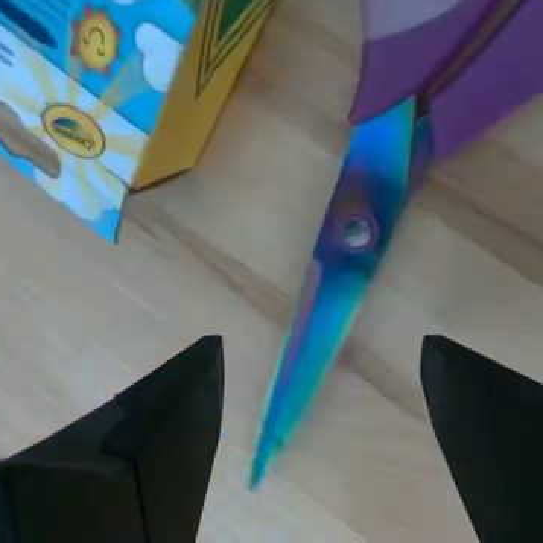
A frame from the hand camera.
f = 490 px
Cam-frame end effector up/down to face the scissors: up
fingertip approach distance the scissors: 0.6 cm
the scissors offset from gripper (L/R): 2.6 cm to the right
